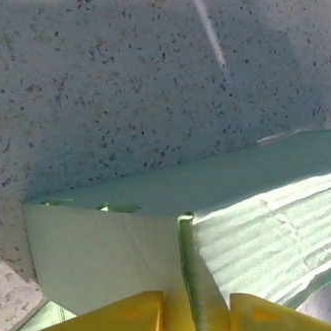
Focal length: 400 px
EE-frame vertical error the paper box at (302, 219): up 1.0 centimetres
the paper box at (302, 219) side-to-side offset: right 3.0 centimetres
